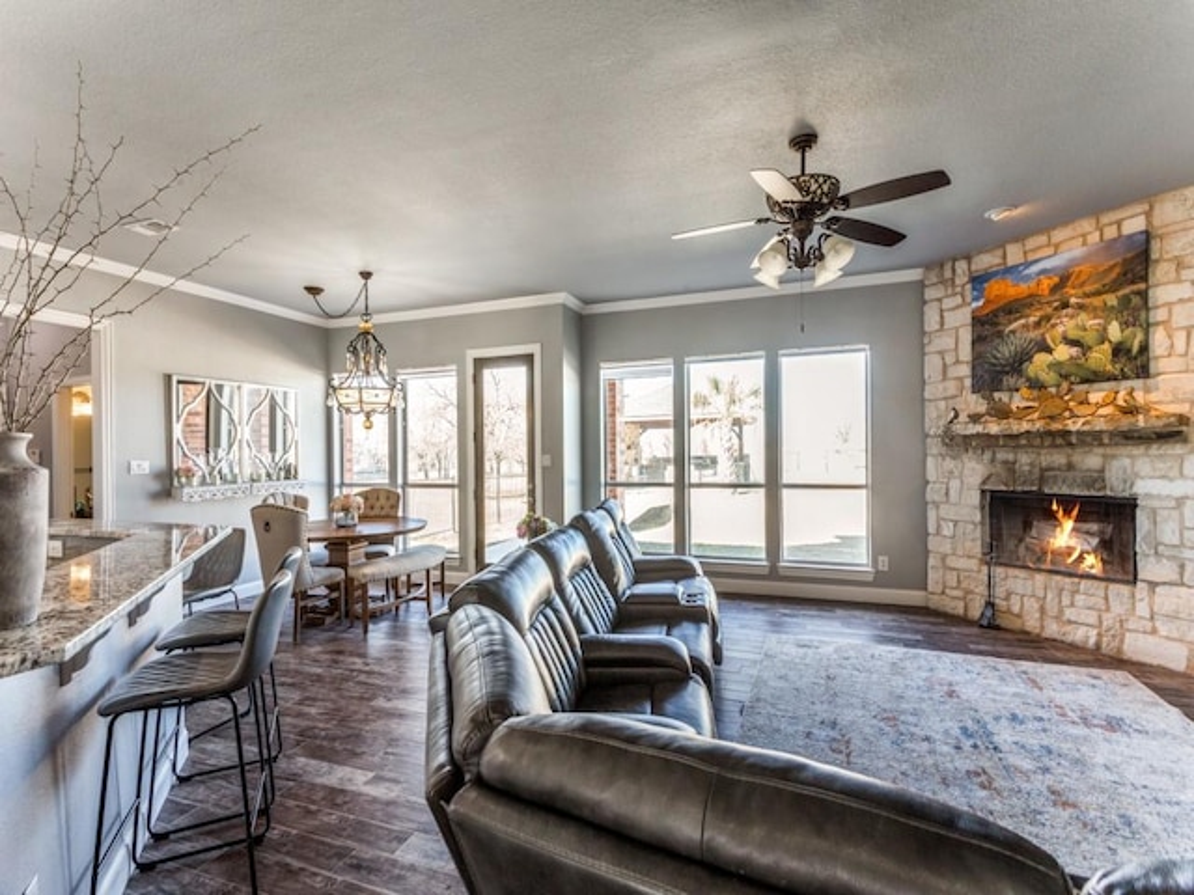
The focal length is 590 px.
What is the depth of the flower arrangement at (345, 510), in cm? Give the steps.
Endpoints: (330, 507), (364, 507)
True size: about 28.8 cm
Apparent size = 364 - 330 = 34 px
Depth = focal length * true size / apparent size = 590 * 28.8 / 34 = 499.8 cm
